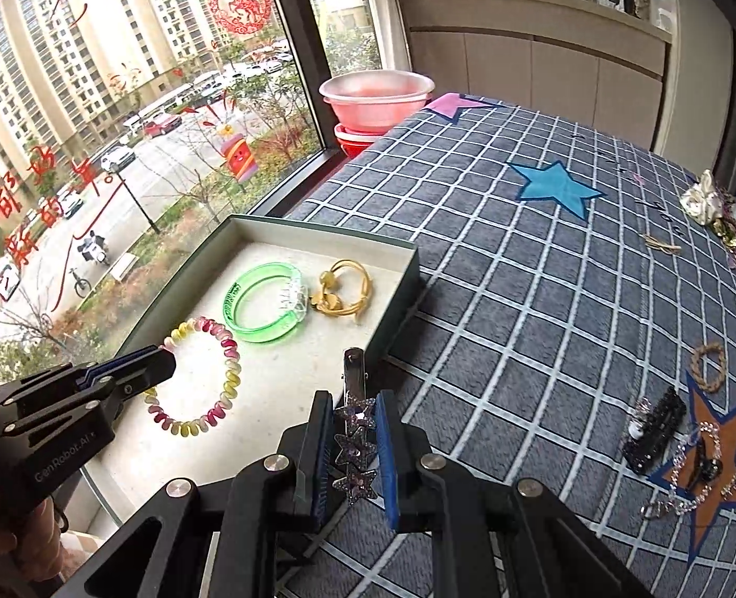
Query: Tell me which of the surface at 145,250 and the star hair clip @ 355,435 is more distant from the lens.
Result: The surface at 145,250, by depth.
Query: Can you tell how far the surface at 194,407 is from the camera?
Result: 21.1 centimetres, roughly.
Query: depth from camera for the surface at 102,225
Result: The depth is 60.4 centimetres.
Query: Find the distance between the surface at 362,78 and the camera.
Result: The camera is 105.0 centimetres from the surface at 362,78.
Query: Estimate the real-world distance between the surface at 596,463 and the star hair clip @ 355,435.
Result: Approximately 16.6 centimetres.
